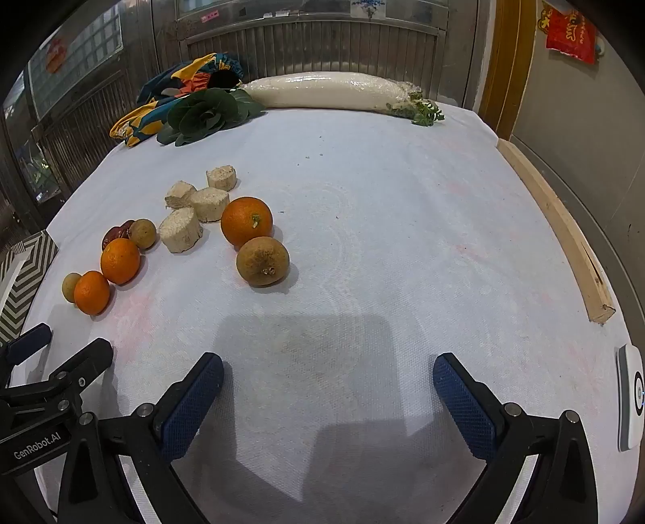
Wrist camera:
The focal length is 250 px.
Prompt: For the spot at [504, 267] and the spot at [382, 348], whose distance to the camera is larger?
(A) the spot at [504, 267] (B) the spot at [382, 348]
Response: A

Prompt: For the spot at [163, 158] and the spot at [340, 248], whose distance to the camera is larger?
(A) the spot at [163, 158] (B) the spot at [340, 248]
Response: A

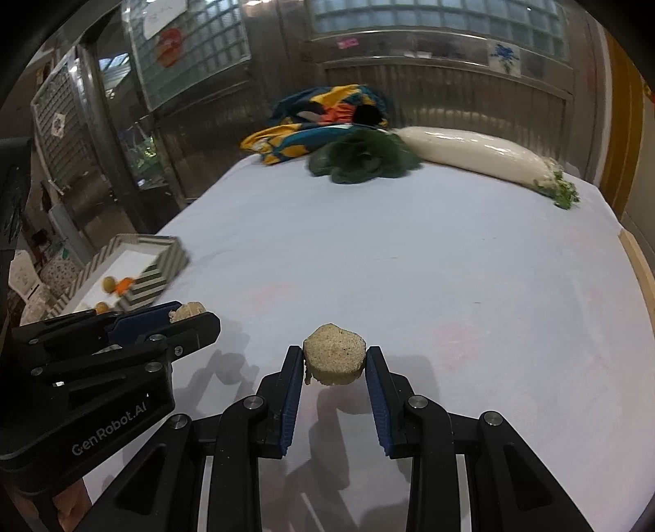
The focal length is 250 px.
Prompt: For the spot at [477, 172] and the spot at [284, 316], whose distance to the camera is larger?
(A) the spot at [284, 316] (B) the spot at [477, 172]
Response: B

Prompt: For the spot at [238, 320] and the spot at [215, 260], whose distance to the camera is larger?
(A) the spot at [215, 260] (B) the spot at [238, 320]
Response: A

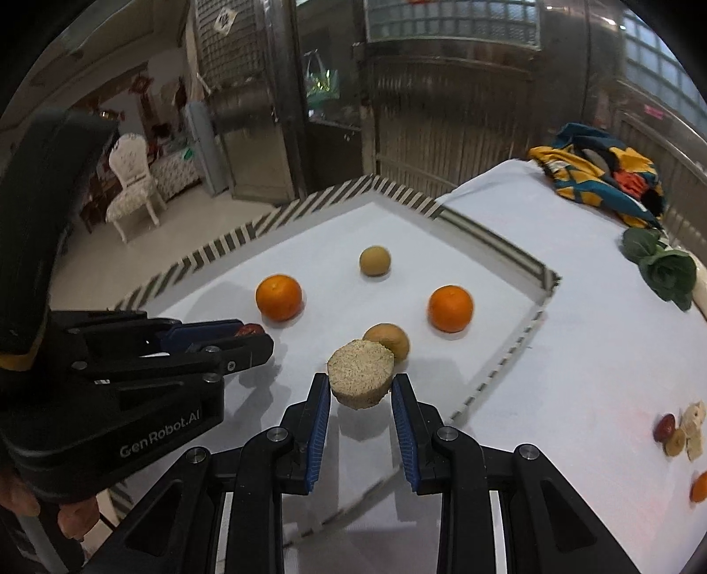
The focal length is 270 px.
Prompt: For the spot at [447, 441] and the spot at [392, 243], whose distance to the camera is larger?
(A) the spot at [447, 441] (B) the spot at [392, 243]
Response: B

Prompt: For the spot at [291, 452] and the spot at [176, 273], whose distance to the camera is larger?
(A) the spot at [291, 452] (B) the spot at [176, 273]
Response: B

